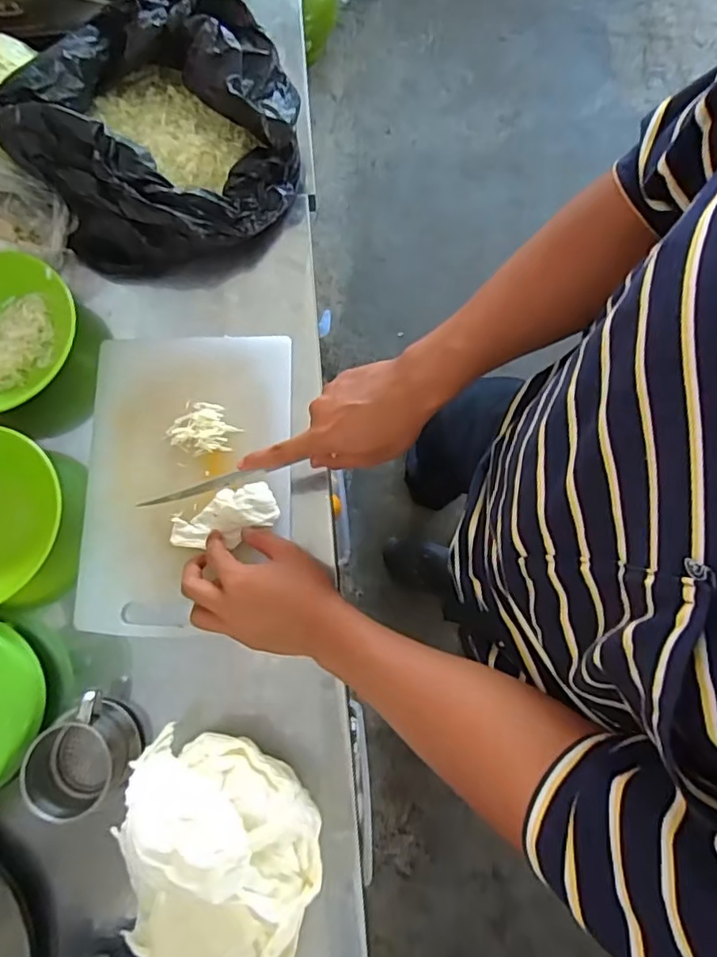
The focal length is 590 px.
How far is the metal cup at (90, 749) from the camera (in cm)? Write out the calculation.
Opposite edges: (131, 707), (29, 810)
Physical size ≈ 13.0 cm
Size in the image = sqrt((131 - 29)^2 + (810 - 707)^2) = 145 px
Depth = focal length * physical size / size in the image = 590 * 13.0 / 145 = 52.9 cm
